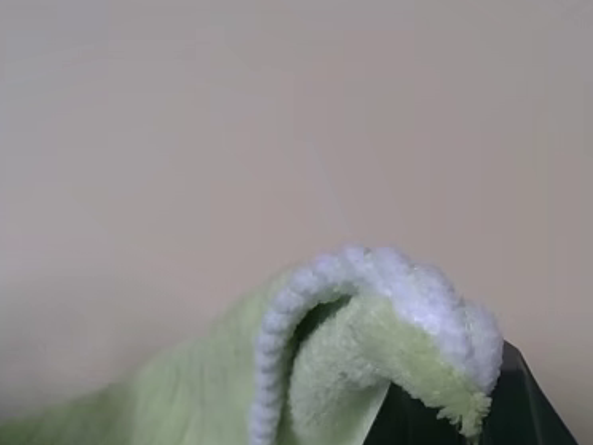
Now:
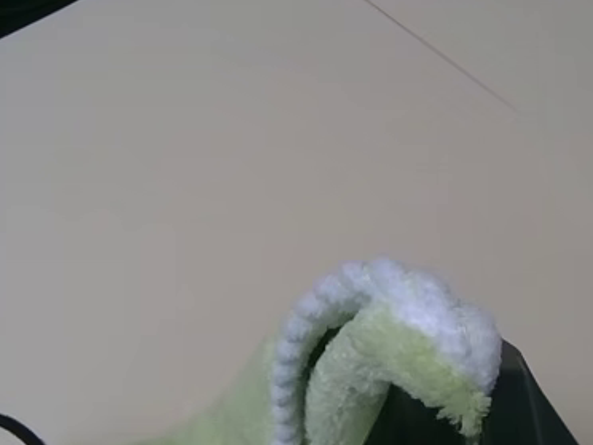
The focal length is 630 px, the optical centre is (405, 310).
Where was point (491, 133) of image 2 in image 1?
[568, 9]
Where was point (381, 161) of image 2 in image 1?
[439, 46]
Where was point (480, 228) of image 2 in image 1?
[551, 121]
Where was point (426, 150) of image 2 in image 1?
[491, 32]
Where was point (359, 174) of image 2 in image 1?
[414, 61]
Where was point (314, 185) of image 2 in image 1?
[364, 75]
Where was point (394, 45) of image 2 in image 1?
out of view
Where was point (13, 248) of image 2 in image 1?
[51, 148]
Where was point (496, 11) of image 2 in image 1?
out of view
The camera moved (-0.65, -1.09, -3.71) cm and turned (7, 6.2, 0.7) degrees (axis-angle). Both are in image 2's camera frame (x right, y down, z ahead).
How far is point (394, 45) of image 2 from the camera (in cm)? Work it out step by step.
Same point in image 1: out of view, so can't triangulate
Depth by eye ≈ 47.3 cm
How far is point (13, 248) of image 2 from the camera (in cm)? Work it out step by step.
Same point in image 1: (51, 148)
Lens distortion: small
Corrected for the turn = (51, 148) rotated by (-7, -6.2, -0.7) degrees = (-36, 225)
Parallax in x = -36 - 13 = -49 px
Pixels from centre = -36 - 405 = -441 px
Depth = (focal length · move right - pixels from centre · move ahead) / parallax = (630 · (-0.65) - (-441) · (-3.71)) / (-49) = (-409.5 - 1636.11) / (-49) = -2045.61 / (-49) = 41.7 cm
